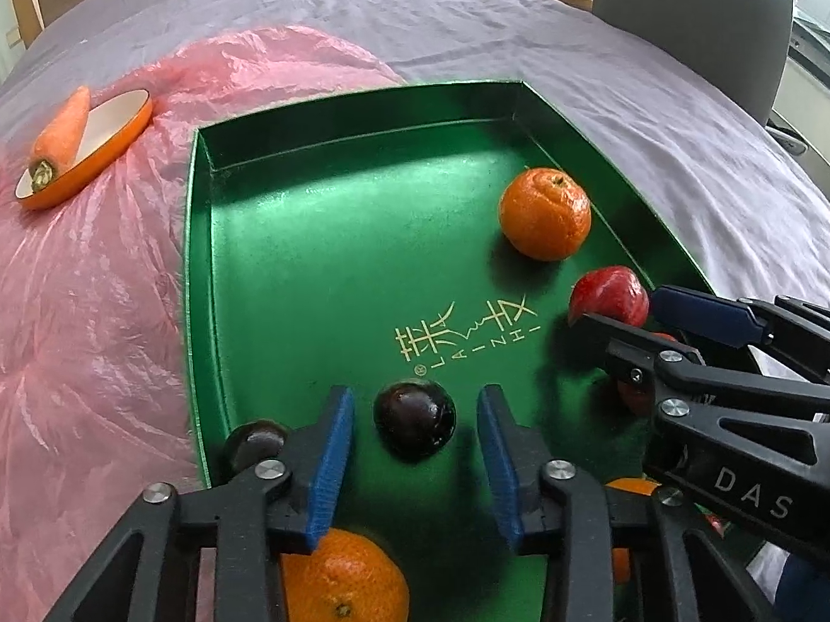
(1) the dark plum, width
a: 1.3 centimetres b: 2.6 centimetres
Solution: b: 2.6 centimetres
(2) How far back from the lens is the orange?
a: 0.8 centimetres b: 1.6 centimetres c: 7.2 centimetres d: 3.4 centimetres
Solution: c: 7.2 centimetres
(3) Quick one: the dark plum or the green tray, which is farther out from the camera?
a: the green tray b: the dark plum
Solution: a: the green tray
